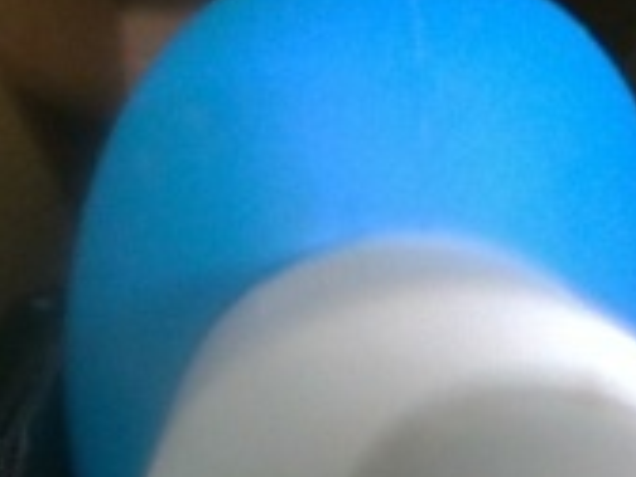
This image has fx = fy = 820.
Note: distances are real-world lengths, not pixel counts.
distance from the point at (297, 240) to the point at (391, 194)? Going straight from the point at (297, 240) to the point at (391, 194) covers 0.9 centimeters.
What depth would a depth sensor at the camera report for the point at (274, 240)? The point at (274, 240) appears at a camera distance of 7.1 centimeters.
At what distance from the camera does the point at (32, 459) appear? The point at (32, 459) appears at a camera distance of 7.2 centimeters.
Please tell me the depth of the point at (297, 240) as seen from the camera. Seen from the camera, the point at (297, 240) lies at a depth of 7.1 centimeters.
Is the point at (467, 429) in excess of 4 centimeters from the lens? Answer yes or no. Yes.
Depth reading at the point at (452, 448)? Relative to the camera, the point at (452, 448) sits at a depth of 5.5 centimeters.
